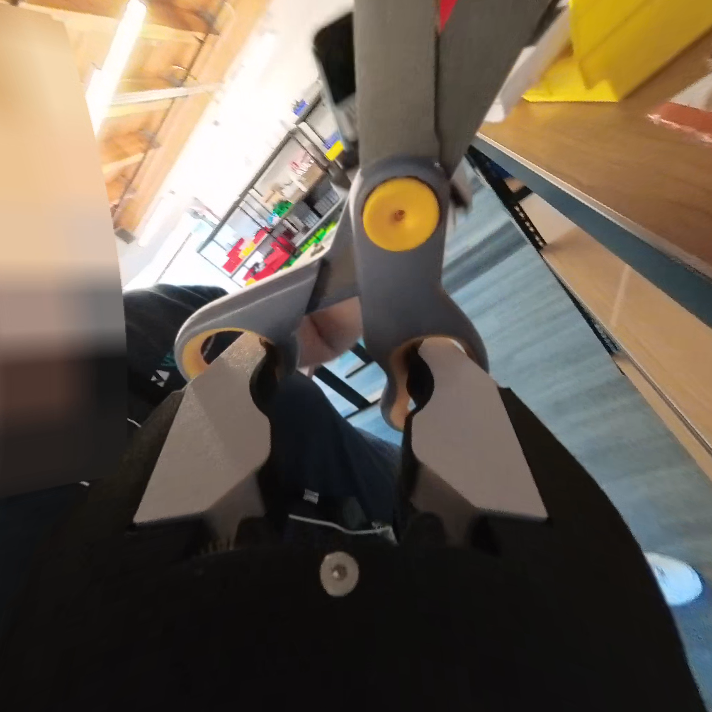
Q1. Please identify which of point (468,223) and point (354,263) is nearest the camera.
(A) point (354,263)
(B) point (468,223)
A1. (A)

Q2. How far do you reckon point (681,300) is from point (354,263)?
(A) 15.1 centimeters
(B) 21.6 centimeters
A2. (B)

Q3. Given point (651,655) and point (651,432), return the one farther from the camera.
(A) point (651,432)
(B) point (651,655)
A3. (A)

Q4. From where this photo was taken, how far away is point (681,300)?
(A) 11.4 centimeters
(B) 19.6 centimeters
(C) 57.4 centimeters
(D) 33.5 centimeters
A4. (B)

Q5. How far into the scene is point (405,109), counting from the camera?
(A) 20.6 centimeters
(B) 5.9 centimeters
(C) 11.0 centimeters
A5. (B)

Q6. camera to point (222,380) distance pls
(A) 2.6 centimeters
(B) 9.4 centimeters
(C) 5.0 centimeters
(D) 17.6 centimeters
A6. (B)

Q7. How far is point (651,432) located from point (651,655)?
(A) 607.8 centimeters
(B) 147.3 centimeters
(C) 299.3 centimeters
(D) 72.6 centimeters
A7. (B)

